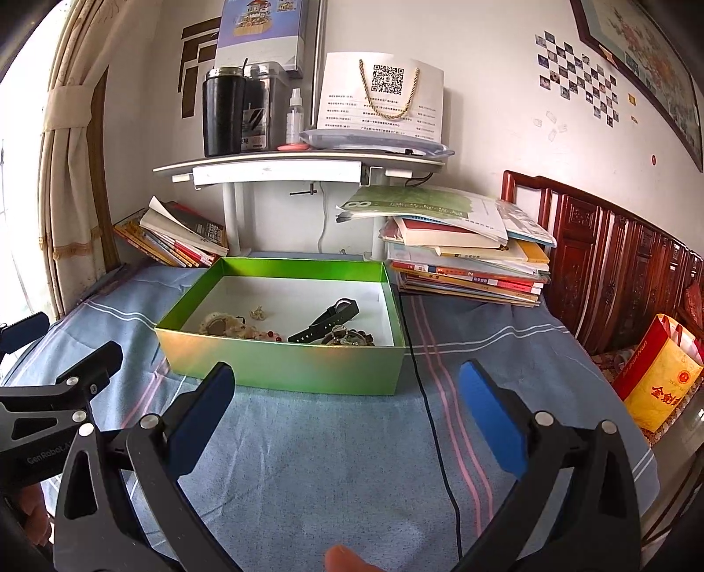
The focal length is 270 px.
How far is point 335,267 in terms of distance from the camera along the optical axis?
0.429 m

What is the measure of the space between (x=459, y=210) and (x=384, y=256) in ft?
0.814

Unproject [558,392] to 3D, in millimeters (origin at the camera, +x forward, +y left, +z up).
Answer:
(261, -282, -143)

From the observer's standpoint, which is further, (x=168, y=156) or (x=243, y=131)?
(x=168, y=156)

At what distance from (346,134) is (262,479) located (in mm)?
438

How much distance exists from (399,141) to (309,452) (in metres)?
0.407

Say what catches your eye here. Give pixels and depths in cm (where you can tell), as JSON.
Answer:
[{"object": "green box", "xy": [281, 365], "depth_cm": 26.0}, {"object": "beaded bracelet", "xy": [349, 337]}, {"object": "black watch", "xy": [328, 320], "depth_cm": 36.1}, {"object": "black cable", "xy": [432, 422]}, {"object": "carved wooden headboard", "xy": [616, 263]}]

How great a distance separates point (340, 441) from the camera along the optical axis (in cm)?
23.1

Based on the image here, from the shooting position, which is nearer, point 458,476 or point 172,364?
point 458,476

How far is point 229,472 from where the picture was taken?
0.186m

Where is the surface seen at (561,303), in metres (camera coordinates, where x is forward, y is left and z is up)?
(0.689, -0.702, -0.058)

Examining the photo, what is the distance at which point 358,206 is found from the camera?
40.4cm

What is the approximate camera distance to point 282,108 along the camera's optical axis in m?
0.415

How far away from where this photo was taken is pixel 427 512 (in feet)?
0.524

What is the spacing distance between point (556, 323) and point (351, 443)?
440 millimetres

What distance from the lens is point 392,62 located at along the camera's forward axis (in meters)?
0.365

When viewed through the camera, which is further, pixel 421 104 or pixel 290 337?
pixel 421 104

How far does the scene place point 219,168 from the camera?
0.323 m
